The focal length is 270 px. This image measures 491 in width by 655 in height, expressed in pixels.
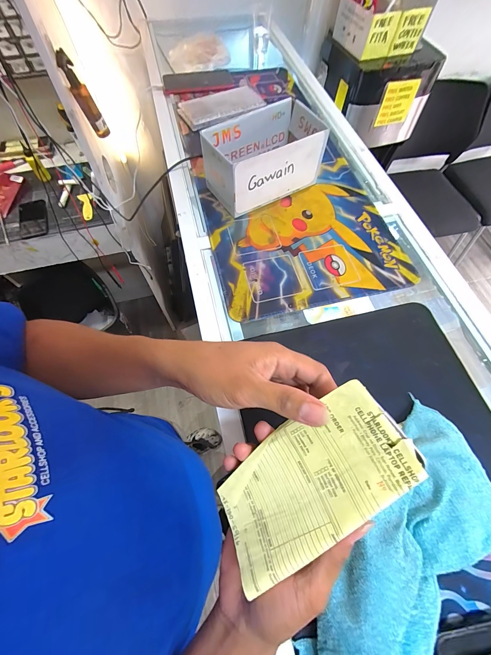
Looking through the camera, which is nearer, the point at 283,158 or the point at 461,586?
the point at 461,586

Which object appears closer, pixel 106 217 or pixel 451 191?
pixel 106 217

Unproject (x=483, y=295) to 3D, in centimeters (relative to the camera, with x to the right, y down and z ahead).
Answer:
(156.9, -21.1, 177.0)

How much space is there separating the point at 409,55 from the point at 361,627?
4.354 ft

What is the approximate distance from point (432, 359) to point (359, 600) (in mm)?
272

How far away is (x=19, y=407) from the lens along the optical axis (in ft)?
0.560

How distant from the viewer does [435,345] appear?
0.362 meters

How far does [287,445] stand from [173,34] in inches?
48.17

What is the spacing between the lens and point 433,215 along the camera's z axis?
146.4cm

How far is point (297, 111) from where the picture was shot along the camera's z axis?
45.1 cm

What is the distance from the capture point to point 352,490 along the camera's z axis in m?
0.190

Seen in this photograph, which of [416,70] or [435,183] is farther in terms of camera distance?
[435,183]

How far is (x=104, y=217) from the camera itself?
2.673ft

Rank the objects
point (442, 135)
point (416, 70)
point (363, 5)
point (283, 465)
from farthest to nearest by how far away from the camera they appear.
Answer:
point (442, 135) → point (416, 70) → point (363, 5) → point (283, 465)

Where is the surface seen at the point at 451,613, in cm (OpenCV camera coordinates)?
(18.9, 26.2, 24.7)

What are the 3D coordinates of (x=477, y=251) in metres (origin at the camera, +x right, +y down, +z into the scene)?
(1.592, -0.523, 1.846)

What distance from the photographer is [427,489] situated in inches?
10.66

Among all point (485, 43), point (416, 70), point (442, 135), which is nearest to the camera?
point (416, 70)

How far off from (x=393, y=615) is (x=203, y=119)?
0.756 metres

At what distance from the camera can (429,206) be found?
1.487 meters

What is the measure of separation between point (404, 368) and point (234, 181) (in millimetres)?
351

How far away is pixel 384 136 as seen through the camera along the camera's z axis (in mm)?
995

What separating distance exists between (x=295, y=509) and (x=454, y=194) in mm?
1936
